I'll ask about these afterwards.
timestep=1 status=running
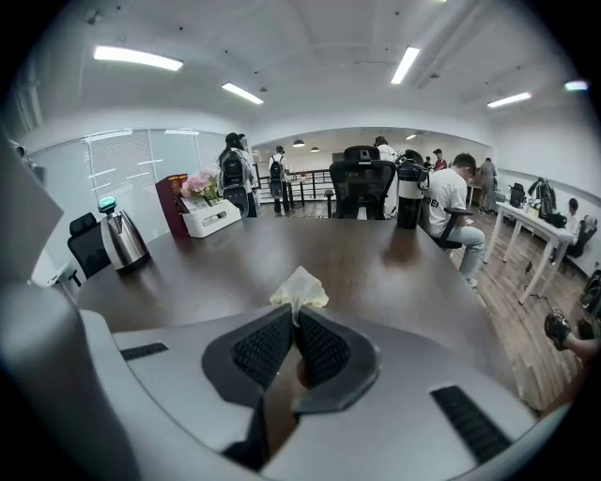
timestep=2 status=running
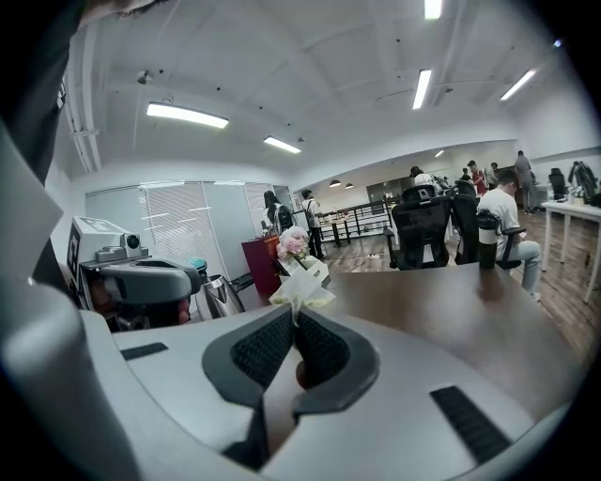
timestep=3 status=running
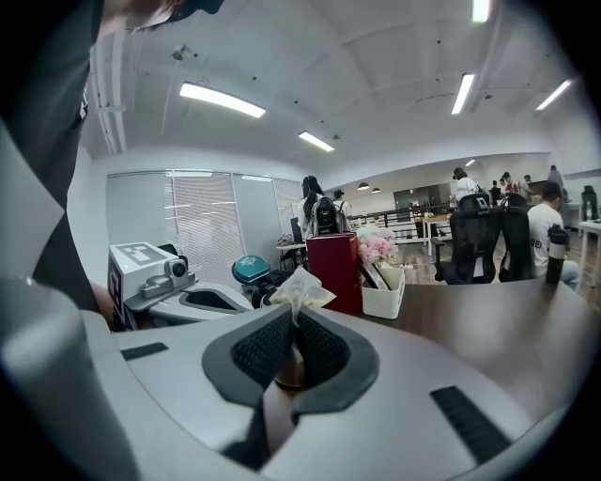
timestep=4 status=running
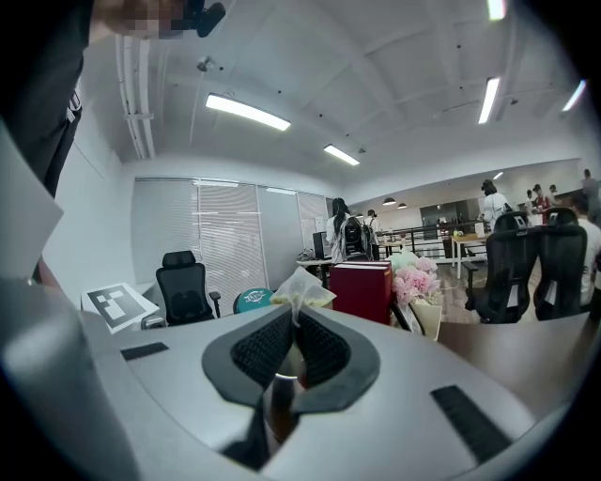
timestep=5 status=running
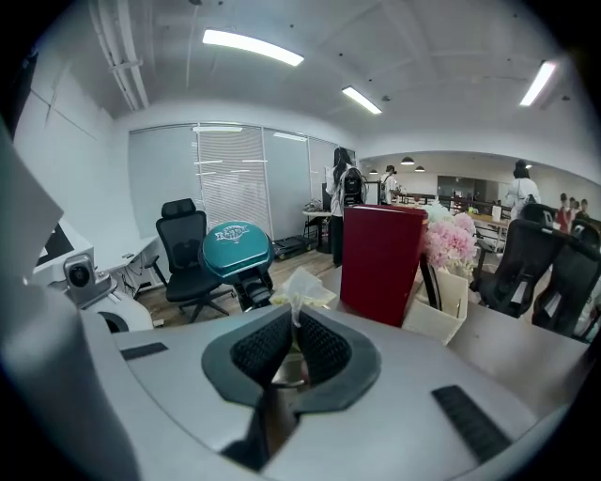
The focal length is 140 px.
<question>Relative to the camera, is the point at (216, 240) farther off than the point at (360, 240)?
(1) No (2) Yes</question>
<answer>1</answer>
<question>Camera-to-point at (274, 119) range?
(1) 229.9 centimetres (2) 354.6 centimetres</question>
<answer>1</answer>
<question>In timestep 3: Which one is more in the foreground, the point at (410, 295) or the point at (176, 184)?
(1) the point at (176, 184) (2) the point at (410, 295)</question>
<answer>2</answer>
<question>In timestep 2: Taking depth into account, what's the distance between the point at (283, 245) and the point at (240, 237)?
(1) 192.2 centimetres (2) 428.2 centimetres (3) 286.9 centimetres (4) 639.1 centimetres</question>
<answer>3</answer>
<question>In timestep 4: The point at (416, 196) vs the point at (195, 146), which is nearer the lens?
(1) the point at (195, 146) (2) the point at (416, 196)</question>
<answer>1</answer>
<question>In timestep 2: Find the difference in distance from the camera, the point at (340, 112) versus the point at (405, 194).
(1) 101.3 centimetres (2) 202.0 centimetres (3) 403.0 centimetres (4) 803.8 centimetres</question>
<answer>2</answer>
